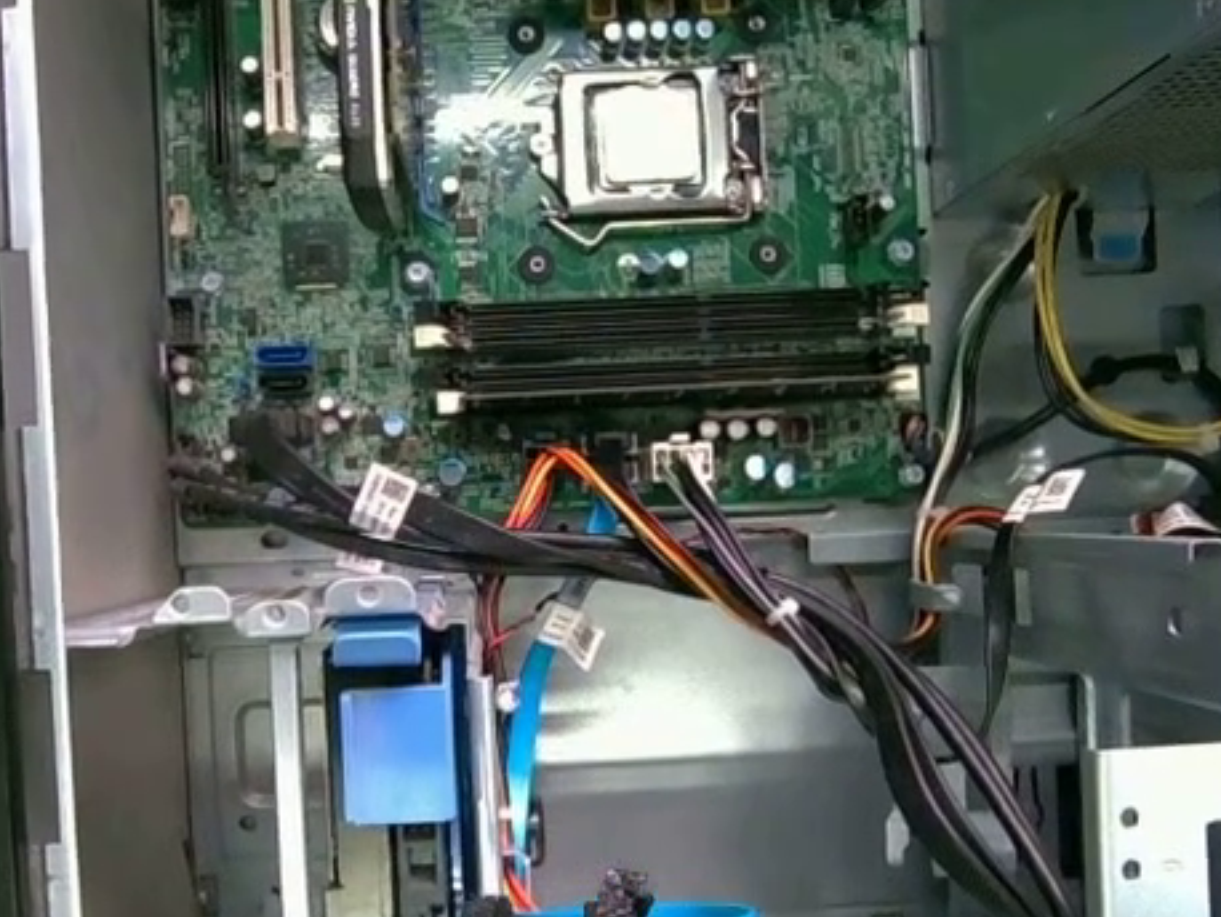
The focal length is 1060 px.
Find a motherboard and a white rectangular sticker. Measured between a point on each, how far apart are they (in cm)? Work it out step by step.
Motherboard: pixel (537, 158), depth ≈ 34.0 cm
White rectangular sticker: pixel (385, 497), depth ≈ 27.0 cm
Gap across the image ≈ 11.9 cm
Depth gap = 34.0 − 27.0 = 7.0 cm
Distance = √(gap across the image² + depth gap²) = √(11.9² + 7.0²) = 13.8 cm
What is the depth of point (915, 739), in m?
0.256
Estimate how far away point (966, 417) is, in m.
0.338
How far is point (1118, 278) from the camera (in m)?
0.351
